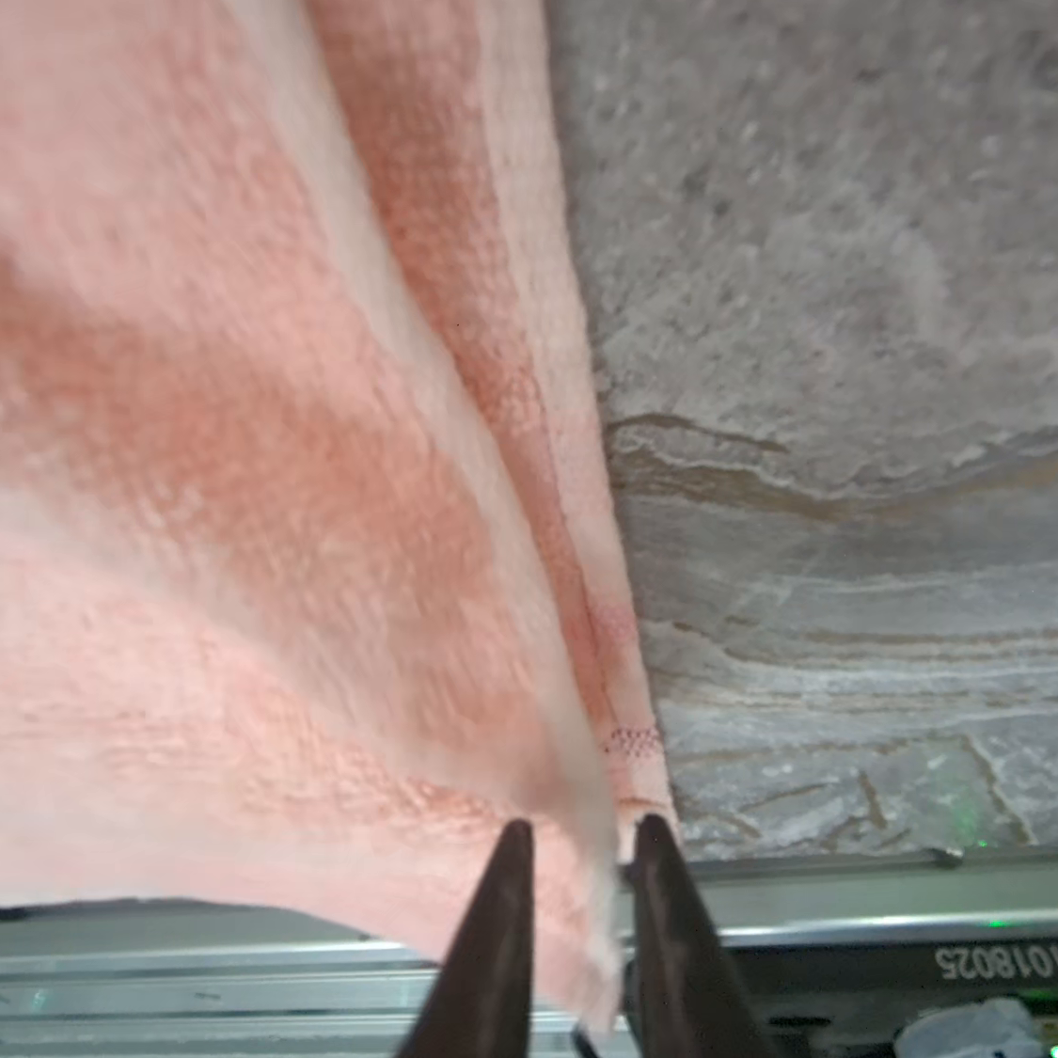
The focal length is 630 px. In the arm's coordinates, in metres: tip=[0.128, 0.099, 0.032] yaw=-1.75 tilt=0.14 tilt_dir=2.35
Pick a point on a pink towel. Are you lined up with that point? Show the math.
Pink towel: at (265, 698)
Going straight down, the gripper lands at: (582, 793)
Gap right in the picture ≈ -0.049 m
Gap up in the picture ≈ 0.016 m
Picture right, in the arm's axes = (cos(yaw), sin(yaw)) = (cos(-1.75), sin(-1.75)) = (-0.178, -0.984)
Picture up, in the arm's axes = (-sin(yaw), cos(yaw)) = (0.984, -0.178)
Move = gap right · picture right + gap up · picture up = -0.049 · (-0.178, -0.984) + 0.016 · (0.984, -0.178) = (0.024, 0.045) m
Target = tip + move = (0.128, 0.099) + (0.024, 0.045) = (0.152, 0.144) m
Distance to move = √(0.024² + 0.045²) = 0.051 m
Lined up (within 0.02 m)? 0.051 ≥ 0.02, so no
